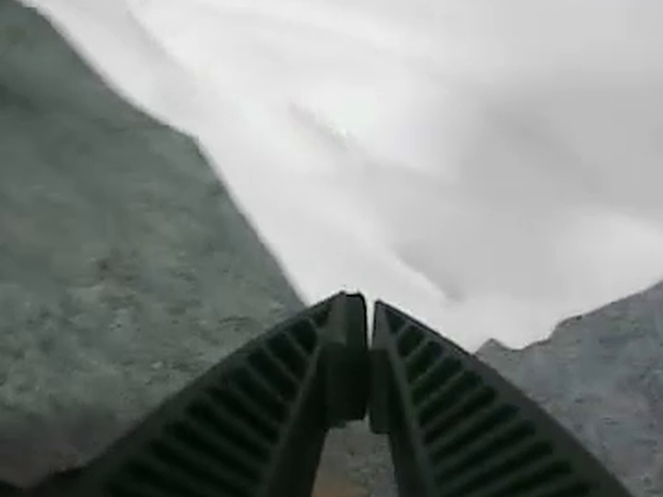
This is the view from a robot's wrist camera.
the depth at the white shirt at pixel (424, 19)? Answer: Around 0.145 m.
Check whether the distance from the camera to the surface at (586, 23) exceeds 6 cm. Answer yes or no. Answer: Yes.
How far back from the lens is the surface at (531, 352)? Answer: Around 0.199 m.
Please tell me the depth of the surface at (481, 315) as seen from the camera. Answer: Around 0.188 m.
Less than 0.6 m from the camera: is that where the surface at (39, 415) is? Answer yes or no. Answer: Yes.
